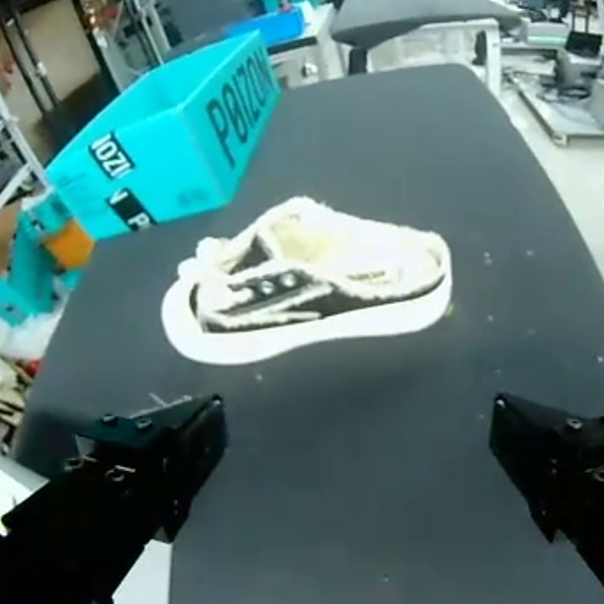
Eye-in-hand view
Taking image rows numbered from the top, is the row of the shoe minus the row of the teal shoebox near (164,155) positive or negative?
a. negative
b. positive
b.
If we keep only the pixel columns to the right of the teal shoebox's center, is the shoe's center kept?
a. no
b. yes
b.
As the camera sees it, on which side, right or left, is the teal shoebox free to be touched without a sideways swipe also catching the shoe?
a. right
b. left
b.
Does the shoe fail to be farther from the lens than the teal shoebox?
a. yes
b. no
a.
